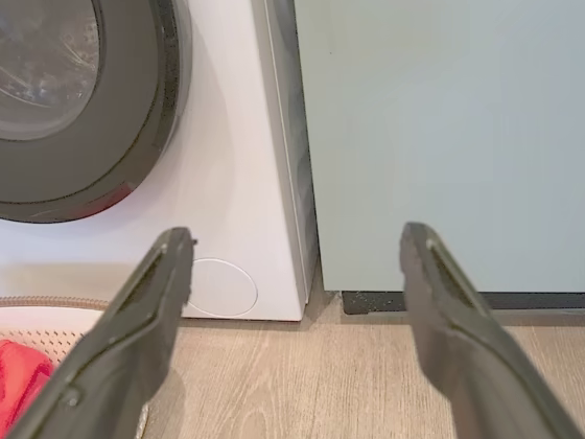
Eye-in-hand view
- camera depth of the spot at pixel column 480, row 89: 19.6 inches
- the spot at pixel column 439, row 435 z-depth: 24.0 inches
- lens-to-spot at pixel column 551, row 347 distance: 27.1 inches
